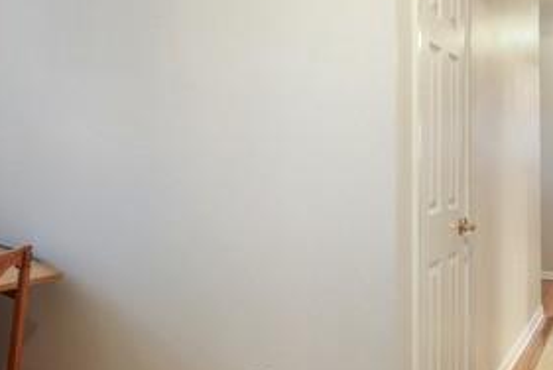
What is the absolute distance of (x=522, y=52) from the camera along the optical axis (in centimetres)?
378

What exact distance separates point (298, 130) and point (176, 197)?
1.94 feet

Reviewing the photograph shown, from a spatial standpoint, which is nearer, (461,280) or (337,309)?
(337,309)

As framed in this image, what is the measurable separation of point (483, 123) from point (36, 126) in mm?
2108

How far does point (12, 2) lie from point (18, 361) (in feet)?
5.60

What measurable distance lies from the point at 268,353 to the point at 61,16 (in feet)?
5.61

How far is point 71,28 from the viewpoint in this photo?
8.49ft

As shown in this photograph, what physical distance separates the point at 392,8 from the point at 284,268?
924mm

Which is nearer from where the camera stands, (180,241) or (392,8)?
(392,8)

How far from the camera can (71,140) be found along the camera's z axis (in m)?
2.60

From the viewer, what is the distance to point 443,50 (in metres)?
2.27

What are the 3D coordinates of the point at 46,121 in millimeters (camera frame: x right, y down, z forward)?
(-1048, -294, 2694)

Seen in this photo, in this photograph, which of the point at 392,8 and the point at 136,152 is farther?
the point at 136,152

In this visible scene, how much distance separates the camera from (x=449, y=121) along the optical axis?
2.38 meters

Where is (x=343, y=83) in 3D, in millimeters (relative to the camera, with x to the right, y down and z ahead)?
(215, -328, 1904)

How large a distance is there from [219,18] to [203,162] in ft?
1.74

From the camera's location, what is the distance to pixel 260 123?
2078 mm

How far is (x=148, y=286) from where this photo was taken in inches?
94.0

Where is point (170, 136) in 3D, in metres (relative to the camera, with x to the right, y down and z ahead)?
(-0.41, -0.19, 2.30)

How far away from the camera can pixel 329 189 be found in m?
1.95

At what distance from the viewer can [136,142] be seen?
2.39 m
